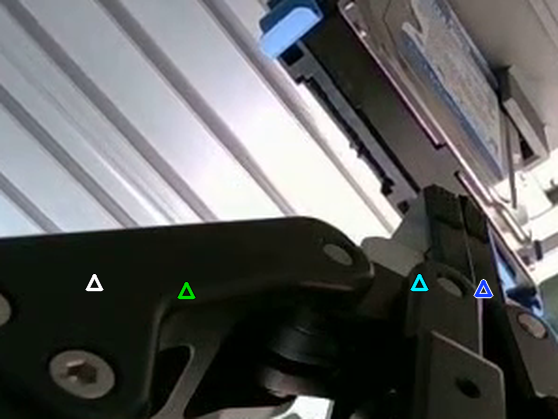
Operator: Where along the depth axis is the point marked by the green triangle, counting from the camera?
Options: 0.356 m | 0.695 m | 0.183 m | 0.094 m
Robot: 0.094 m
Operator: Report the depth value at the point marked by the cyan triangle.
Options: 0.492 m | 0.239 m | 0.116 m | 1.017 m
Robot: 0.116 m
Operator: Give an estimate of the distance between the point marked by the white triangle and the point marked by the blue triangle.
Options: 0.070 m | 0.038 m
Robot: 0.070 m
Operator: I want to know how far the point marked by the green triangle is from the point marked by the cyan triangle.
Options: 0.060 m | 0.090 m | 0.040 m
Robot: 0.040 m
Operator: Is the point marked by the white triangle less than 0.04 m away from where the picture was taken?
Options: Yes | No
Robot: No
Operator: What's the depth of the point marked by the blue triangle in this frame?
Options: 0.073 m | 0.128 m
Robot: 0.128 m
